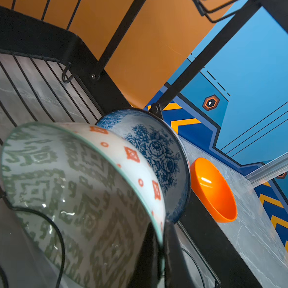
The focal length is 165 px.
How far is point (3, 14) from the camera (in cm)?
16.6
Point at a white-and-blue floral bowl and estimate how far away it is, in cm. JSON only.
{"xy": [155, 151], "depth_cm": 19.5}
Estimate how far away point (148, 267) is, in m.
0.063
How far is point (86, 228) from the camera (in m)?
0.136
